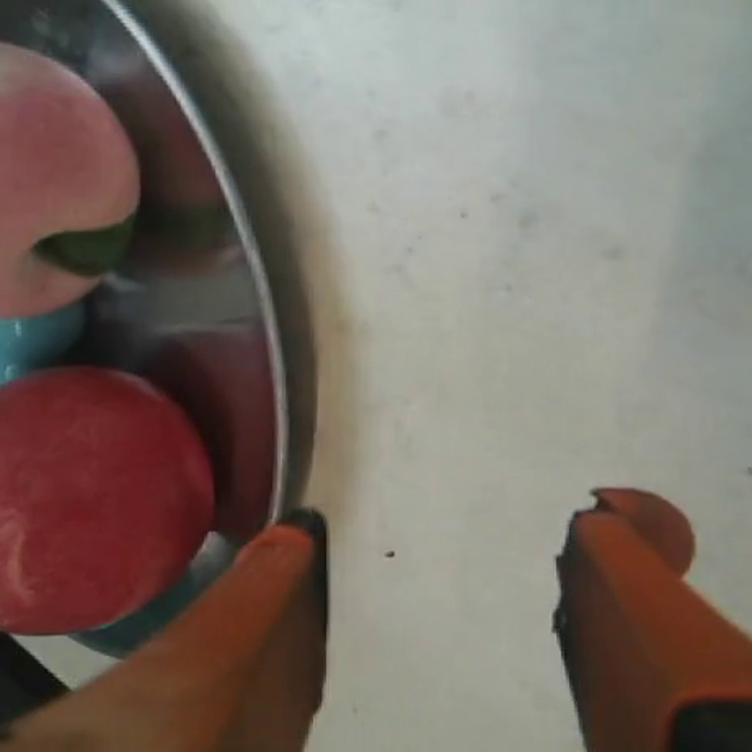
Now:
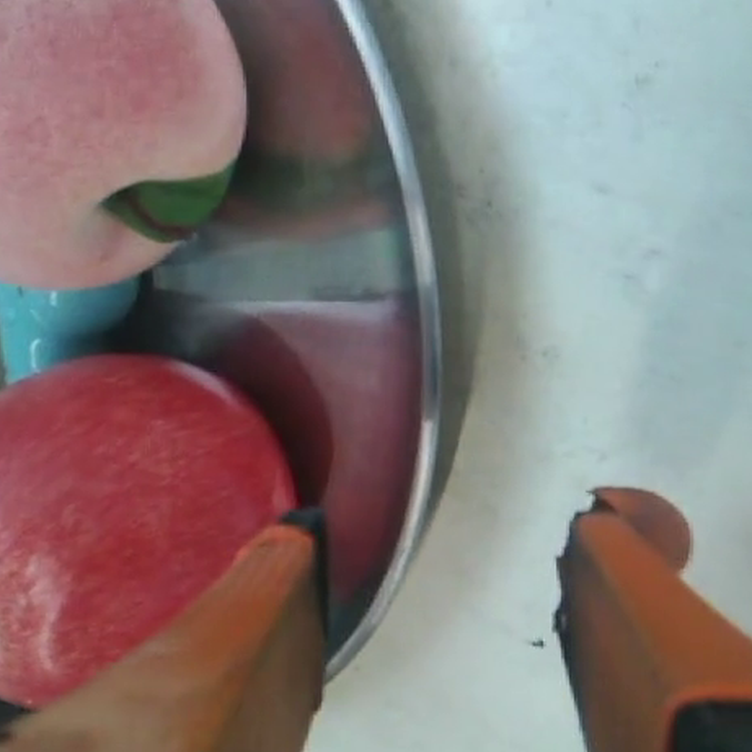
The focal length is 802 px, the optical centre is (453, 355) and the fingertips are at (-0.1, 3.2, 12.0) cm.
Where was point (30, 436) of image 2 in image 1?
[2, 430]
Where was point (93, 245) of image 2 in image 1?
[30, 281]
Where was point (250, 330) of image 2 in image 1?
[168, 347]
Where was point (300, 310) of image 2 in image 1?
[201, 330]
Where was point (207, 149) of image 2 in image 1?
[105, 206]
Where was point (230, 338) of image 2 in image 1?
[155, 354]
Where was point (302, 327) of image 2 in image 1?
[203, 342]
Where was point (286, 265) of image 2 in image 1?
[188, 296]
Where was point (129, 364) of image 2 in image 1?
[80, 376]
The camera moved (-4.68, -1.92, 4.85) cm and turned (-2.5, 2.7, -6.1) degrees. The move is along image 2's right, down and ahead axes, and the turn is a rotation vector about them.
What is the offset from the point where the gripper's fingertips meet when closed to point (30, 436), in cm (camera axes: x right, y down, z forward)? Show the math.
In image 1: (2, 430)
Lens distortion: small
Without the rotation = (2, 430) rotated by (2.5, -2.7, 6.1) degrees = (-52, 345)
Shift in y = 345 - 436 = -91 px
Pixels from centre = 345 - 355 = -10 px
Depth = (focal length × move down - pixels from centre × move ahead) / shift = (802 × (-1.92) - (-10) × 4.85) / (-91) = (-1539.84 - (-48.5)) / (-91) = -1491.34 / (-91) = 16.4 cm
Right of the camera ≈ -8.5 cm
Down from the camera ≈ 1.6 cm
Offset = (right, down, depth) - fingertips = (-8.5, 1.6, 16.4) - (-0.1, 3.2, 12.0) = (-8.4, -1.6, 4.4) cm
Between the fingers? no
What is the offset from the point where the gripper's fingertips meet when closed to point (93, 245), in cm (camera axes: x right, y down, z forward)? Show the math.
In image 1: (30, 281)
Lens distortion: small
Without the rotation = (30, 281) rotated by (2.5, -2.7, 6.1) degrees = (-10, 195)
Shift in x = -10 - 93 = -103 px
Pixels from centre = -10 - 453 = -463 px
Depth = (focal length × move right - pixels from centre × move ahead) / shift = (802 × (-4.68) - (-463) × 4.85) / (-103) = (-3753.36 - (-2245.55)) / (-103) = -1507.81 / (-103) = 14.6 cm
Right of the camera = (x - centre x) × depth / focal length = (93 - 453) × 14.6 / 802 = -6.6 cm
Down from the camera = (y - centre y) × depth / focal length = (245 - 355) × 14.6 / 802 = -2.0 cm
Offset = (right, down, depth) - fingertips = (-6.6, -2.0, 14.6) - (-0.1, 3.2, 12.0) = (-6.5, -5.2, 2.6) cm
Between the fingers? no
